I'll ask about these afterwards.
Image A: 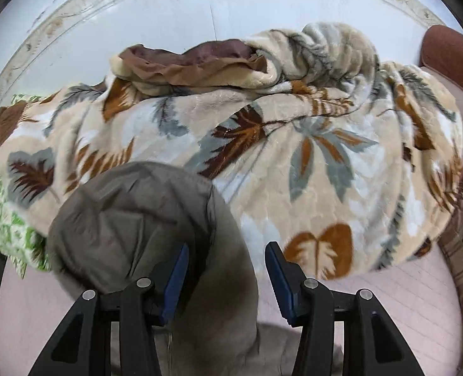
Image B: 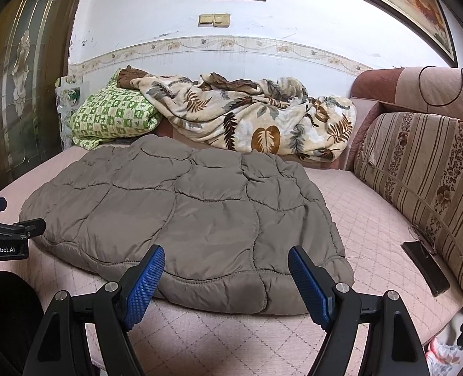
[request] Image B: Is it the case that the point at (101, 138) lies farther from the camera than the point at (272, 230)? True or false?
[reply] True
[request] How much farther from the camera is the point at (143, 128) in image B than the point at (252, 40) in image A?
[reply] 44.1 centimeters
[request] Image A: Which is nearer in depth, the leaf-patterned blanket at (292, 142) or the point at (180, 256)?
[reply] The point at (180, 256)
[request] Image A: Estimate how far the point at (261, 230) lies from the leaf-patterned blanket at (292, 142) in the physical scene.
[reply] 11.1 centimeters
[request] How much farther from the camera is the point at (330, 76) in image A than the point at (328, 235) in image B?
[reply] 5.9 centimeters
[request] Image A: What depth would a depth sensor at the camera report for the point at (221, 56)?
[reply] 21.3 centimeters
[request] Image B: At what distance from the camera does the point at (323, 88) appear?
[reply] 87.3 centimeters
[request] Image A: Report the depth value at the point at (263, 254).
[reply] 23.4 centimeters
